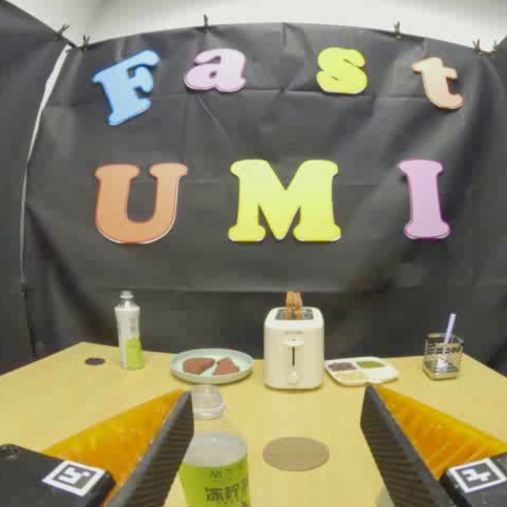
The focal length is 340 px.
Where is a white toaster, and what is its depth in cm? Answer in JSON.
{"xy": [292, 365], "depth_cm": 65.8}
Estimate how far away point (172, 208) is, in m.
1.004
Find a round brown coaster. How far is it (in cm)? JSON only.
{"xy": [292, 452], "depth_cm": 39.4}
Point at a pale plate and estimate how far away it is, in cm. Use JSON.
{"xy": [240, 358], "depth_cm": 81.1}
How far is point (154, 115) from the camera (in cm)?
101.6
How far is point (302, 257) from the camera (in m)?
1.004
